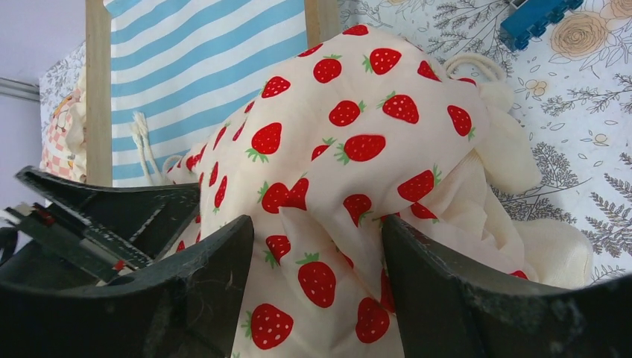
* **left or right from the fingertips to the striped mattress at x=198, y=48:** left
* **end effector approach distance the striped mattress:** 0.285 m
